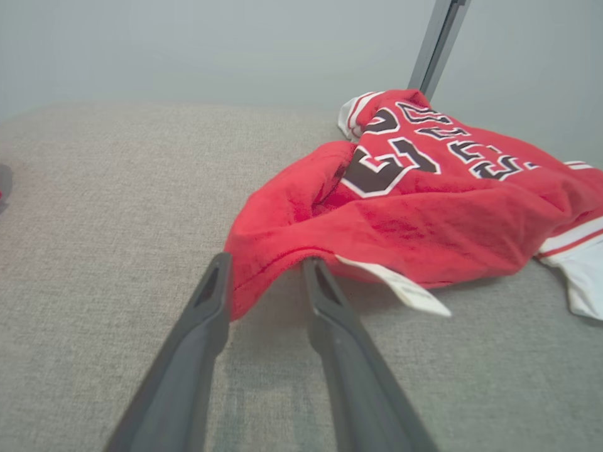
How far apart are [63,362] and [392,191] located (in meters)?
0.206

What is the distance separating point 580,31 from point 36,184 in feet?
3.122

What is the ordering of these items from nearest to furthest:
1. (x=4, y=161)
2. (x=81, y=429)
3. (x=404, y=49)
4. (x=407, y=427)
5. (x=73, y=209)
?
(x=407, y=427) → (x=81, y=429) → (x=73, y=209) → (x=4, y=161) → (x=404, y=49)

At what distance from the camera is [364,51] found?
0.648 m

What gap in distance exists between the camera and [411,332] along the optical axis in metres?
0.176

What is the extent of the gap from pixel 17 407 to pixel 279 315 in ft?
0.441

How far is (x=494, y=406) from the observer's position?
155 mm

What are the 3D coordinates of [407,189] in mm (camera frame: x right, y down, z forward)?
(65, -22, 197)

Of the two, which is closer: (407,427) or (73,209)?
(407,427)

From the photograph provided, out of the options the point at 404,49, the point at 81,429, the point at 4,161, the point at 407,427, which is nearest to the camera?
the point at 407,427

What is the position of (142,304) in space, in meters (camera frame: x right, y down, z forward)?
(-0.091, 0.045, 0.167)

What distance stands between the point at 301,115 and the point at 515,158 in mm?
234

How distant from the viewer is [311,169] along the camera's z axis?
0.548 ft

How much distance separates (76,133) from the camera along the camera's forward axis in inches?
12.07

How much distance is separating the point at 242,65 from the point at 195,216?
538 mm

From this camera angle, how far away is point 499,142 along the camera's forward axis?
0.868 feet

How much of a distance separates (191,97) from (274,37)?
0.217 metres

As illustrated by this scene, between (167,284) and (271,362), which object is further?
(167,284)

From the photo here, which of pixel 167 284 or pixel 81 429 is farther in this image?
pixel 167 284

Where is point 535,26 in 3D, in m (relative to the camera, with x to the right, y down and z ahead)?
(0.462, -0.396, 0.643)

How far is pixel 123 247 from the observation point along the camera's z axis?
0.193 m

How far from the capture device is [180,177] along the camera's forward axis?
10.04 inches

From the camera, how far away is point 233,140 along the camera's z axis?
314mm
